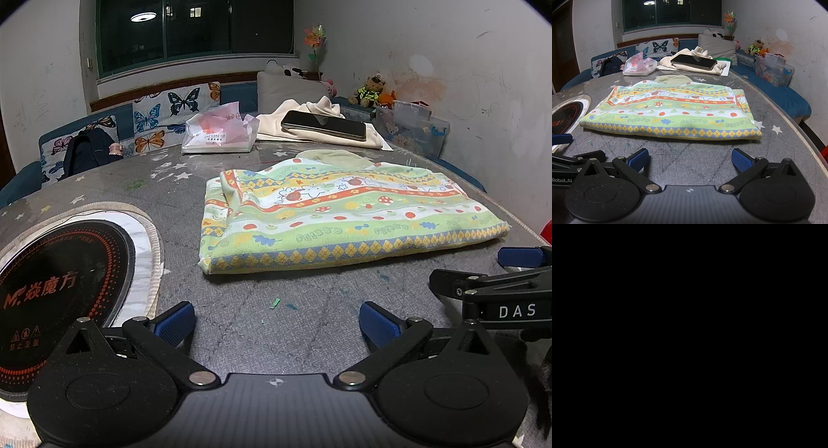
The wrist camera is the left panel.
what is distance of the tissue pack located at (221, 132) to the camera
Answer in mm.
383
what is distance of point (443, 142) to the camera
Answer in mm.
1269
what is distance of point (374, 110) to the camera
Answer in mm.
1429
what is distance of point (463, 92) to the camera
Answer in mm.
1000
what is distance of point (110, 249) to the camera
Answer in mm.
217
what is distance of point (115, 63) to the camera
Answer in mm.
1601
